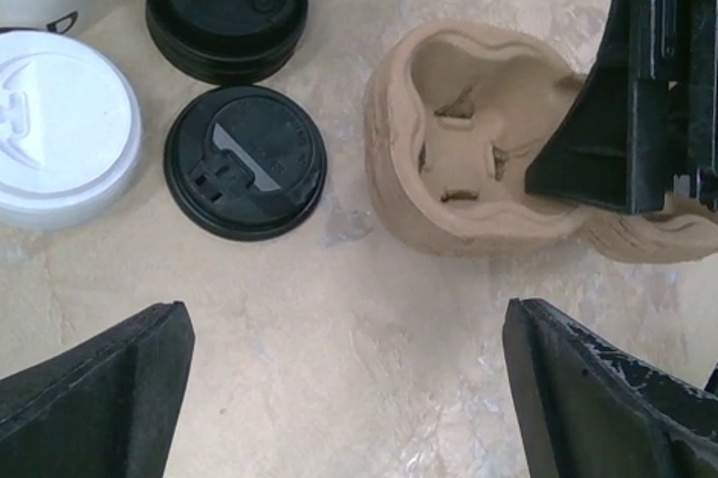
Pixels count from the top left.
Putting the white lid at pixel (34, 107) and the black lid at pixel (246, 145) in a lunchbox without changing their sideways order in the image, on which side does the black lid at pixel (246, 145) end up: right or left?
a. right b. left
a
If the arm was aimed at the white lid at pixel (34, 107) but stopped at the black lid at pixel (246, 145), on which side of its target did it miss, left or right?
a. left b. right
b
